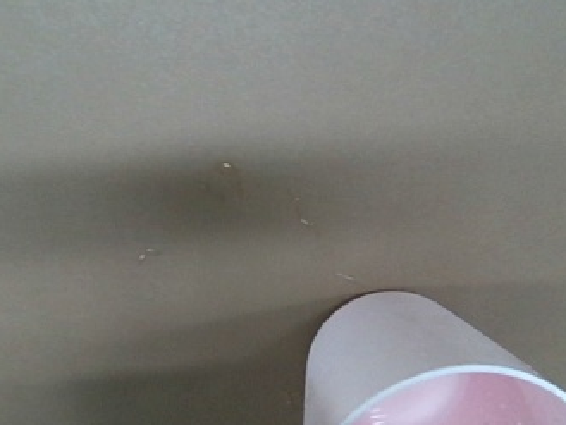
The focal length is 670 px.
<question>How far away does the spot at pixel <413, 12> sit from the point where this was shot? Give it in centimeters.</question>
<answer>Around 21.3 cm</answer>
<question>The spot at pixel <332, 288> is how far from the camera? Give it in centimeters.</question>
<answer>Around 23.2 cm</answer>
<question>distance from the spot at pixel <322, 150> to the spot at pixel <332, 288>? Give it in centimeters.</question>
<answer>Around 4.8 cm</answer>
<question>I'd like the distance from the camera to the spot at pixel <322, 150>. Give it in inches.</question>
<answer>Around 8.7 in</answer>
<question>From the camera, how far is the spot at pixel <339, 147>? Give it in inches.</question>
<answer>Around 8.7 in</answer>
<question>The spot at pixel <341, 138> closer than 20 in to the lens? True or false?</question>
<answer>True</answer>
